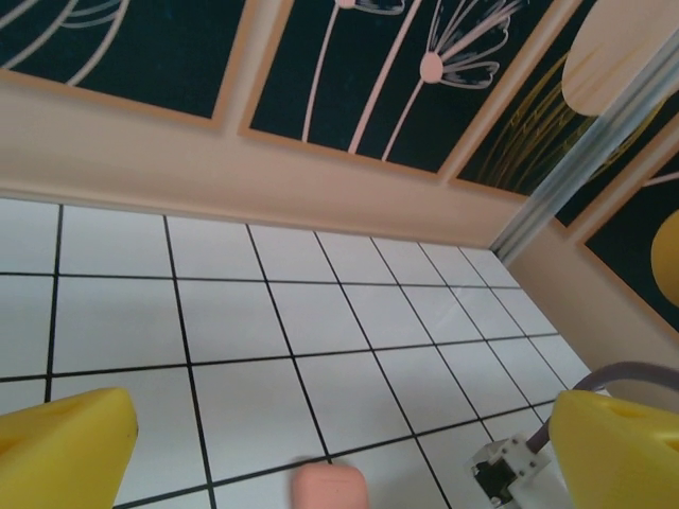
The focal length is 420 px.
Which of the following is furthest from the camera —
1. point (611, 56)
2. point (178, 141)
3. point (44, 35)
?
point (611, 56)

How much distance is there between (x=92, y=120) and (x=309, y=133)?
23.3 cm

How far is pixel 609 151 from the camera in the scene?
2.314 ft

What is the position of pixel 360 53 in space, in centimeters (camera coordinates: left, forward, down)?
(-2.5, 46.5, -22.7)

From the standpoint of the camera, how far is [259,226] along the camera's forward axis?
1.776ft

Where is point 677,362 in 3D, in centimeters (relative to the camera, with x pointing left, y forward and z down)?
(-50.4, 61.6, 15.6)

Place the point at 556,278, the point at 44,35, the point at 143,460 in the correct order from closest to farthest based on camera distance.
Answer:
the point at 143,460 < the point at 44,35 < the point at 556,278

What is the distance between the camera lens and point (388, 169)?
0.605m

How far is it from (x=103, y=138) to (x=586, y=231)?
0.752 meters

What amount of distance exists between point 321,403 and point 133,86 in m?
0.354

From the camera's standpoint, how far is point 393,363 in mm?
468

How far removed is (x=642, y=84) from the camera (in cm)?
65.6

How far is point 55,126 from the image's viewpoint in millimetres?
405

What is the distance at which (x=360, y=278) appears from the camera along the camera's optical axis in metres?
0.557

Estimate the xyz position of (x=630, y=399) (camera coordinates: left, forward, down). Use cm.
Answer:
(-46.4, 65.7, 22.5)

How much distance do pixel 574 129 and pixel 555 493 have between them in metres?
0.638

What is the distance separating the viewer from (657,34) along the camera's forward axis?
23.97 inches

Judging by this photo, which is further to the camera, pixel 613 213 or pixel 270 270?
pixel 613 213

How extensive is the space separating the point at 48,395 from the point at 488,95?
59.5cm

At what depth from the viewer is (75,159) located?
434 millimetres

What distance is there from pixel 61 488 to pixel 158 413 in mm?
277

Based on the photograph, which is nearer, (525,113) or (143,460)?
(143,460)

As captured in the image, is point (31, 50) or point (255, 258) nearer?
point (31, 50)
